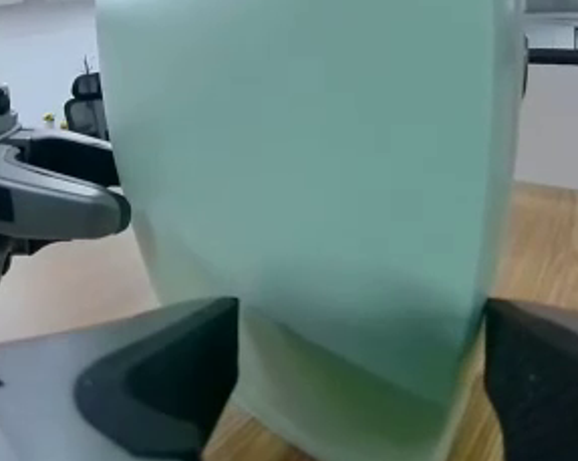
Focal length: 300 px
(1) Judging by depth only, is the surface at [528, 365] nearer to the viewer than the surface at [91, 154]?
Solution: Yes.
(2) What's the camera depth reading for the surface at [139, 343]? Measure in inches. Reply in plain English.
Solution: Relative to the camera, the surface at [139, 343] sits at a depth of 2.5in.
(3) If I'm looking through this camera, how far away is the surface at [536, 282]? Measure in inches. Reply in plain English.
Solution: The image puts the surface at [536, 282] at a depth of 10.9in.
(4) which is deeper the surface at [564, 280] or the surface at [220, 387]
Reply in plain English.
Solution: From the camera's viewpoint, the farther of the surface at [564, 280] and the surface at [220, 387] is the surface at [564, 280].
(5) Quick check: how far is the surface at [220, 387] from the surface at [91, 154]? Measure in inches. Reply in plain English.
Solution: In the real scene, the surface at [220, 387] and the surface at [91, 154] are separated by 8.4in, point to point.
(6) 29in: is the surface at [560, 156] farther than that from the camera?
Solution: No.
